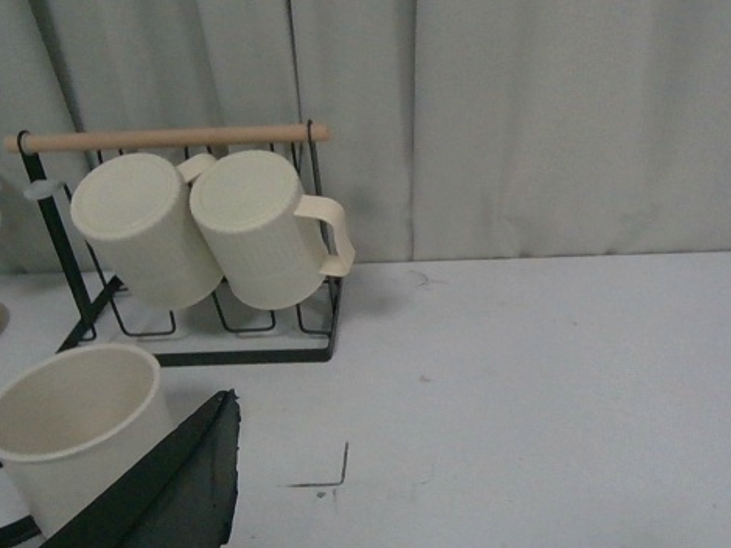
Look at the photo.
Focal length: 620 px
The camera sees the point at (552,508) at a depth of 380mm.
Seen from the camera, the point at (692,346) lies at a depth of 495mm.
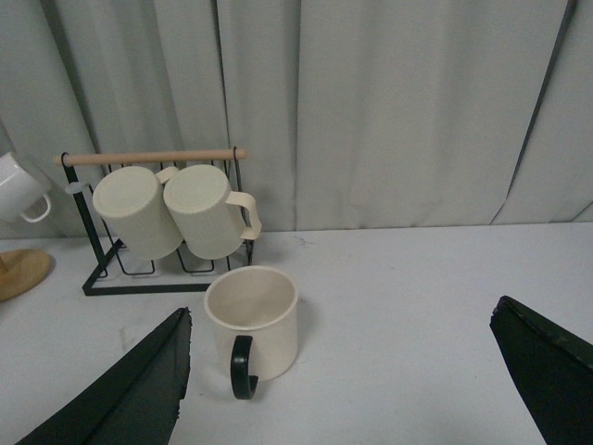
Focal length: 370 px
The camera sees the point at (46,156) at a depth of 537mm.
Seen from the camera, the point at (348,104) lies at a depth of 502mm.
